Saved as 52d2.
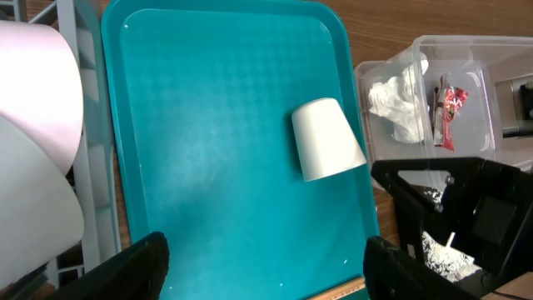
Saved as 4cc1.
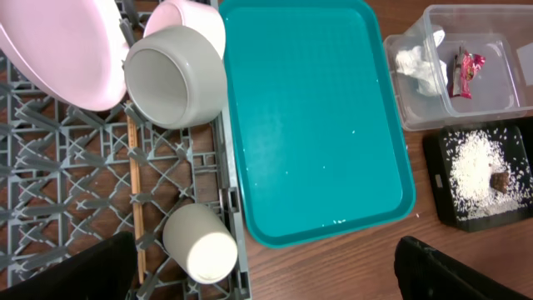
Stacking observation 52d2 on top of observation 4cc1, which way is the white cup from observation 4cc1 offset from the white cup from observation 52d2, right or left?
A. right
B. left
B
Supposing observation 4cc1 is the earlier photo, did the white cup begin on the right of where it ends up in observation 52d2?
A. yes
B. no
B
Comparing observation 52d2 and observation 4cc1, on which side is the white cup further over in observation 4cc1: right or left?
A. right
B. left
B
